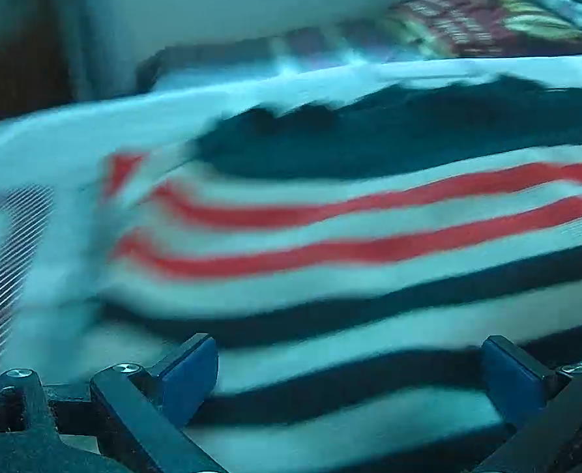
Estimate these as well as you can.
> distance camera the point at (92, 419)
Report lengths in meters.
Somewhere near 0.092 meters.
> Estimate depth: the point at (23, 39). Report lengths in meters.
I'd estimate 1.494 meters.
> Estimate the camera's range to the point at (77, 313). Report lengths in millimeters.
Roughly 215 millimeters.
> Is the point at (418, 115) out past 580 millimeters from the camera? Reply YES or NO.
NO
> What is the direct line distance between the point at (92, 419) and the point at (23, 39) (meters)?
Somewhere around 1.852 meters.
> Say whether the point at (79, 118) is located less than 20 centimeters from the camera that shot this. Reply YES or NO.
NO
